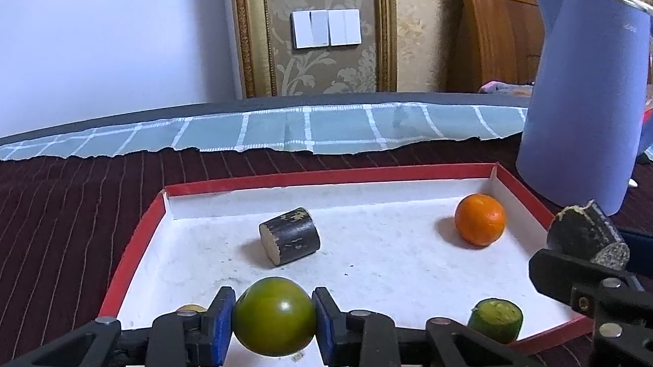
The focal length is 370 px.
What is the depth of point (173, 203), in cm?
31.2
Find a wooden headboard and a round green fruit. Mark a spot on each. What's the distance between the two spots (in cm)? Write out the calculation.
Wooden headboard: at (500, 28), depth ≈ 84.1 cm
Round green fruit: at (272, 314), depth ≈ 12.9 cm
Difference across the image ≈ 86.4 cm
Depth difference = 84.1 - 12.9 = 71.2 cm
Distance = √(difference across the image² + depth difference²) = √(86.4² + 71.2²) = 112.0 cm
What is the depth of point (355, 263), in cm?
26.1
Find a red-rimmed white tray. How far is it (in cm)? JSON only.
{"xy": [393, 254], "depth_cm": 26.5}
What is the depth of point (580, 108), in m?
0.253
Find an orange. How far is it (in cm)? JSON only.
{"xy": [480, 220], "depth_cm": 24.9}
